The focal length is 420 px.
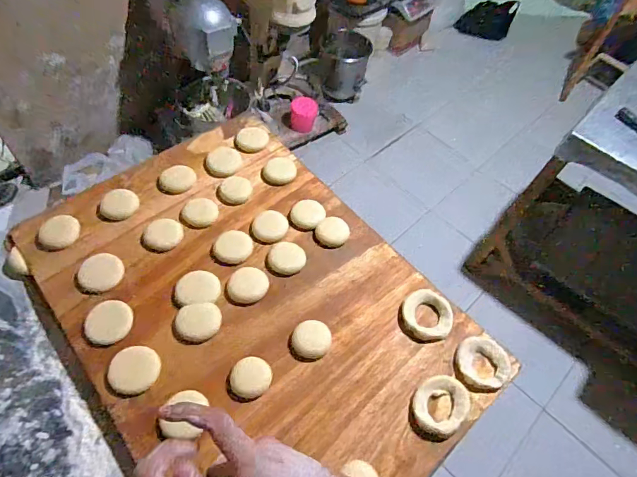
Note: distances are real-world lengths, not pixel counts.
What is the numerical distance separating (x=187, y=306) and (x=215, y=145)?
29.6cm

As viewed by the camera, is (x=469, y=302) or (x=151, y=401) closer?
(x=151, y=401)

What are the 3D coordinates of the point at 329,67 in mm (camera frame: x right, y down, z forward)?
(59, -926, 2243)

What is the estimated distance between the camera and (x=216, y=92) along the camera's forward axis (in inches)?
64.09

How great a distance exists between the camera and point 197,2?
4.703 ft

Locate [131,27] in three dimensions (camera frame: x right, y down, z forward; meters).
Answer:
(-0.745, -0.843, 1.655)

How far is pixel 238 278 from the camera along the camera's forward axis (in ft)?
1.896

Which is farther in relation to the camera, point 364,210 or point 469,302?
point 364,210

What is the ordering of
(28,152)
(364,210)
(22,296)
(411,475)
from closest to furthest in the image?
(411,475) < (22,296) < (28,152) < (364,210)

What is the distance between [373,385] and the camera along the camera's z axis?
0.514 m

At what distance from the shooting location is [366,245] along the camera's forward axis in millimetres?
629

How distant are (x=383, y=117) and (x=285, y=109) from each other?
23.96 inches

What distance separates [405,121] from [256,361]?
1.986 meters

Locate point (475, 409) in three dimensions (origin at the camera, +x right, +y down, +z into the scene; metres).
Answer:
(0.187, 0.204, 0.495)

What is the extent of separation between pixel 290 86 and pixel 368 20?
0.662m

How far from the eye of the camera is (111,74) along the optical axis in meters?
1.690

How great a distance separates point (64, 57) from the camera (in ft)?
5.126

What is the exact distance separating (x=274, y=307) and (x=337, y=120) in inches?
69.06

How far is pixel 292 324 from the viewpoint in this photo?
22.05 inches

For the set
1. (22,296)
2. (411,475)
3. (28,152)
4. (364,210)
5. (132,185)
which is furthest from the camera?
(364,210)

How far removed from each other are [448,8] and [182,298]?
2644 millimetres

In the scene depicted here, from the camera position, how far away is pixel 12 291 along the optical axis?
1.869 ft
